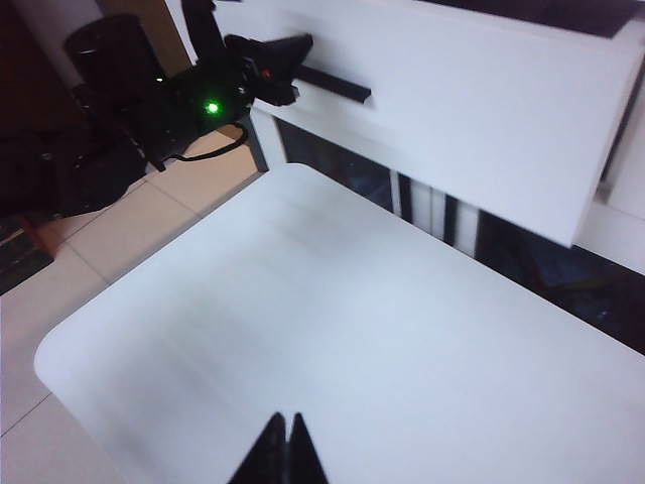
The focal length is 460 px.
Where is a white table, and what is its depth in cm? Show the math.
Location: (303, 323)
Edges: (59, 324), (587, 324)
Size in the image = 587 - 59 = 528 px
Real size: about 64.5 cm
Depth = focal length * real size / size in the image = 460 * 64.5 / 528 = 56.2 cm
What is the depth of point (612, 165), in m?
0.412
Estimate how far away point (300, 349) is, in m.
0.530
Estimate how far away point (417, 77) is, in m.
0.411
